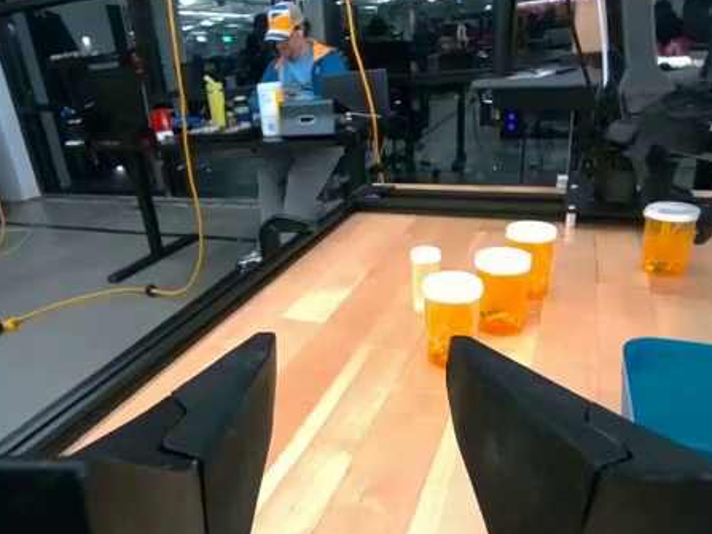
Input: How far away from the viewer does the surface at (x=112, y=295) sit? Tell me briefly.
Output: In this image, the depth of the surface at (x=112, y=295) is roughly 267.4 cm.
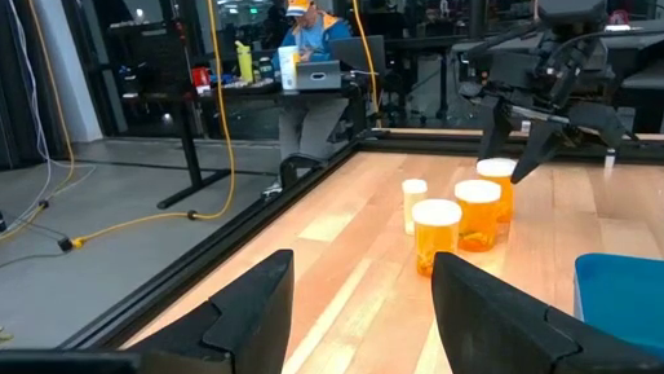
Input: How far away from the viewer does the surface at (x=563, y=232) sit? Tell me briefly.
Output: In this image, the depth of the surface at (x=563, y=232) is roughly 46.4 cm.
